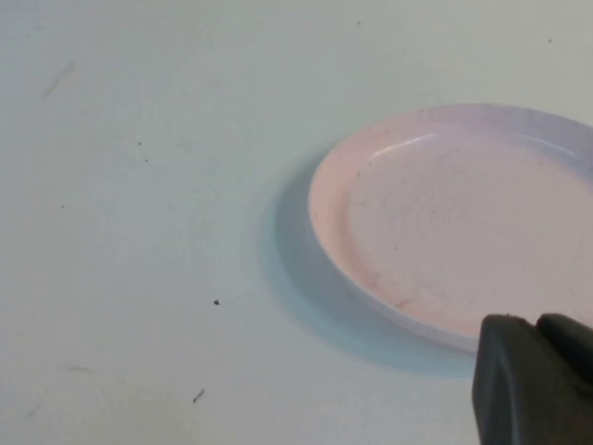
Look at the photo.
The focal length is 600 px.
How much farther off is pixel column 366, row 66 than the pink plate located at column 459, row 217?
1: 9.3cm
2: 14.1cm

2: 14.1cm

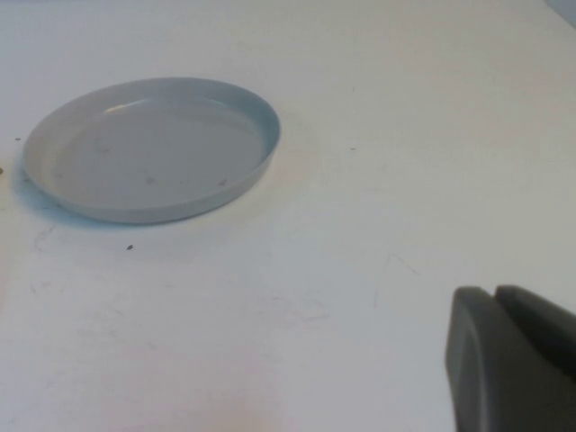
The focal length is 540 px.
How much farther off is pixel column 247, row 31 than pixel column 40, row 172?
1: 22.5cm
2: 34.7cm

1: 22.5cm

